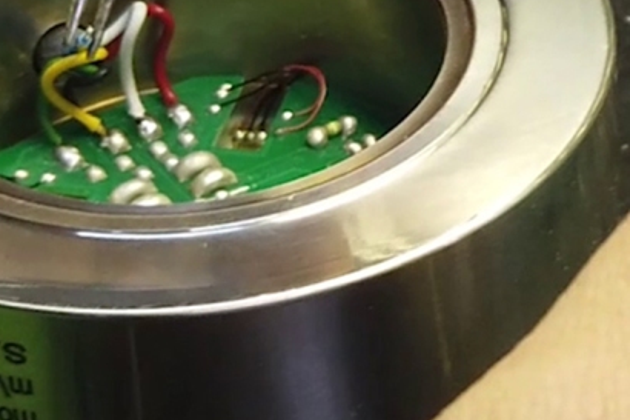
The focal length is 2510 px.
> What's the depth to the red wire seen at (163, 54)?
approximately 261 millimetres
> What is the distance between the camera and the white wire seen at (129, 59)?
approximately 255 millimetres
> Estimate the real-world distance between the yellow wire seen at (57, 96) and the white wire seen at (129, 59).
approximately 8 millimetres
